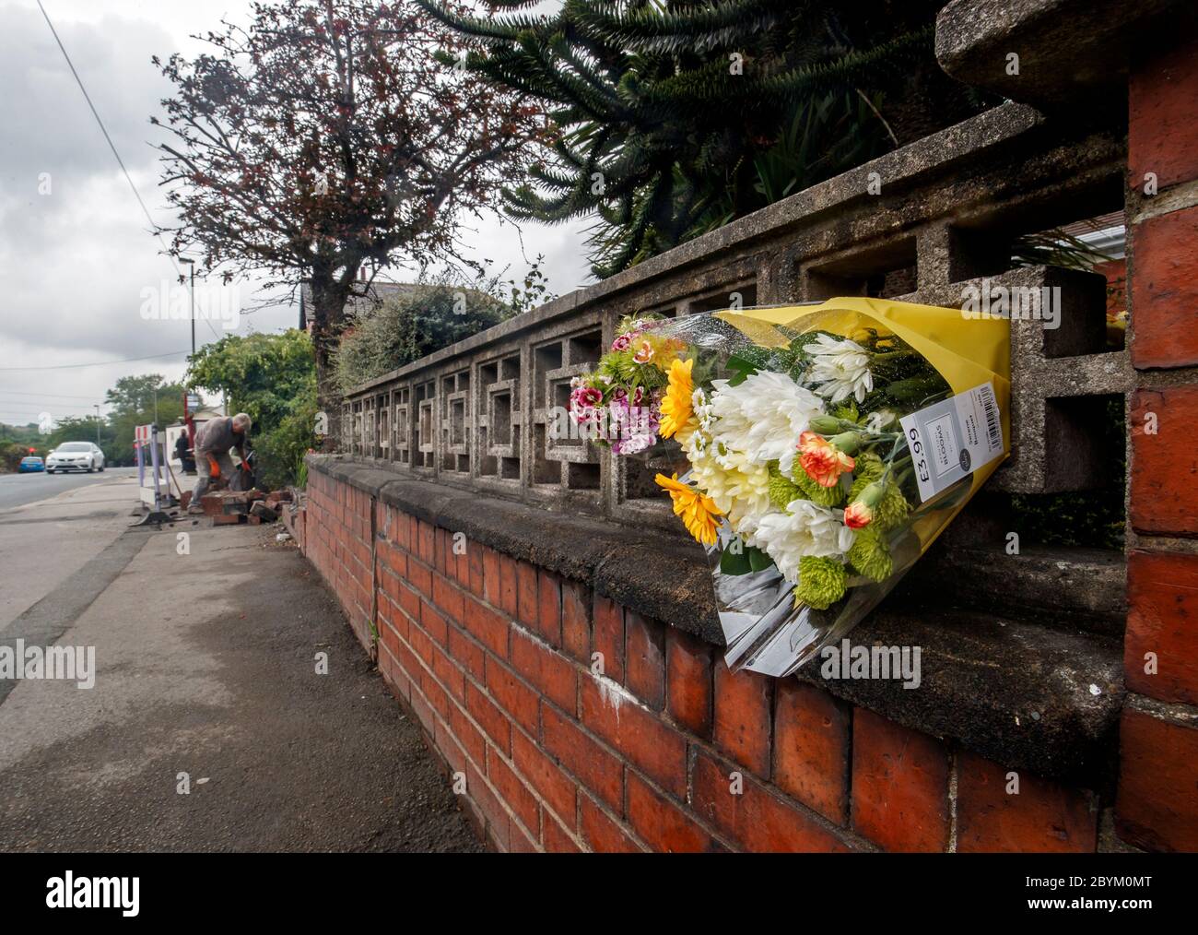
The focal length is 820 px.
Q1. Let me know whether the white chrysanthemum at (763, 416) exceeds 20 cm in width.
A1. No.

